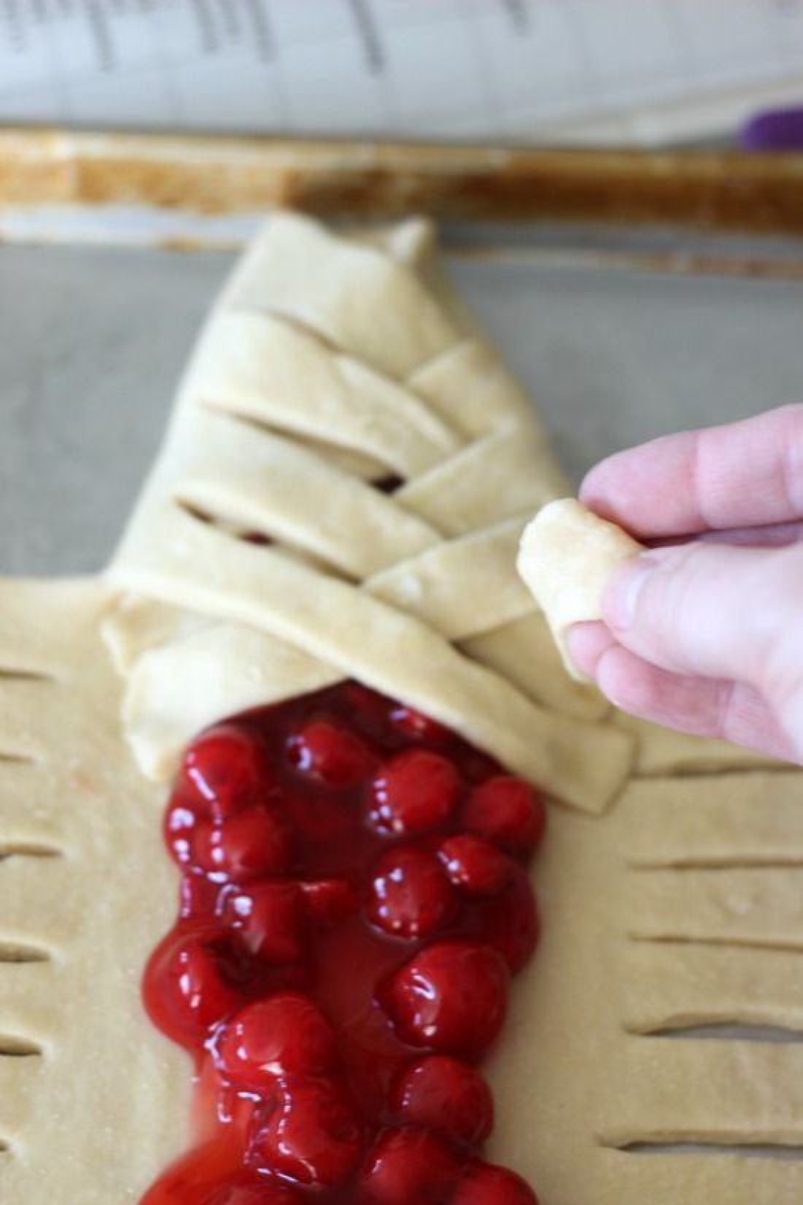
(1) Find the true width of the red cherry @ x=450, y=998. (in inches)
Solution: About 0.7 in.
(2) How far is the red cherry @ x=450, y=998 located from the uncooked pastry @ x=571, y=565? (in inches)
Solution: About 2.7 in.
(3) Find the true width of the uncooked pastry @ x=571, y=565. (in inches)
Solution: About 0.7 in.
